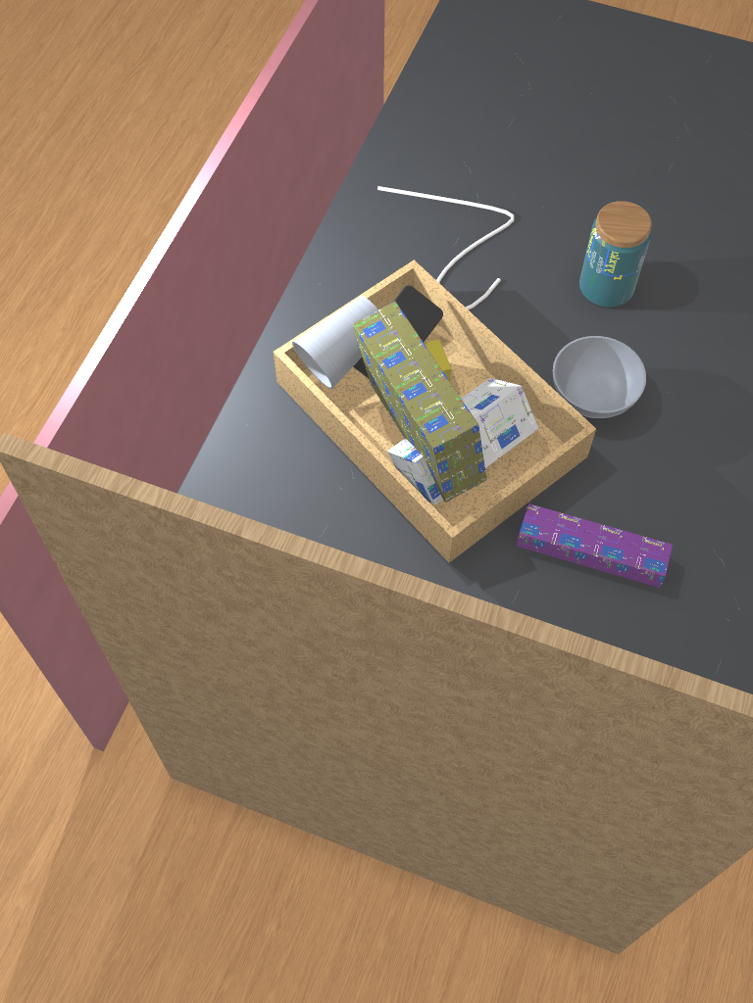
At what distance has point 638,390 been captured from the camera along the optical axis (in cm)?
169.0

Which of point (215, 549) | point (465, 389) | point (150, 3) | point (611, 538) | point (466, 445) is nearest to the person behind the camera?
point (215, 549)

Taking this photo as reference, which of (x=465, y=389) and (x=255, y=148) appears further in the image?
(x=255, y=148)

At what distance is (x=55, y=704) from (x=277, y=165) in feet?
3.479

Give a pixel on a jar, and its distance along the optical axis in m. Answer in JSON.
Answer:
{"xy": [615, 254], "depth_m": 1.696}

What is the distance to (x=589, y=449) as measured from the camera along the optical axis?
1660 millimetres

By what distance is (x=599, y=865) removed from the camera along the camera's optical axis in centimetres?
158.6

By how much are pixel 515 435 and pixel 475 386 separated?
139 mm

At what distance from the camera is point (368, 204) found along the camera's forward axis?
1903mm

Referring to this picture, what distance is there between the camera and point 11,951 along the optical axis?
79.02 inches

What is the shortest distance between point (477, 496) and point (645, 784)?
51.6cm

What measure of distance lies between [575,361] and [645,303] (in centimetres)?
17.3

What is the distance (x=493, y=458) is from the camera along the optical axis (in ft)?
5.309

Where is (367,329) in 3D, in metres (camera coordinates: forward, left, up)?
(1.536, 0.012, 0.222)

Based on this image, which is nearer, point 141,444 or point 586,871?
point 586,871

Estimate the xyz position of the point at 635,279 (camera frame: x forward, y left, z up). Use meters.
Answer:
(1.766, -0.384, 0.329)

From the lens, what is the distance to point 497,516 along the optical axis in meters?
1.598

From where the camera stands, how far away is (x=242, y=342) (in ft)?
7.117
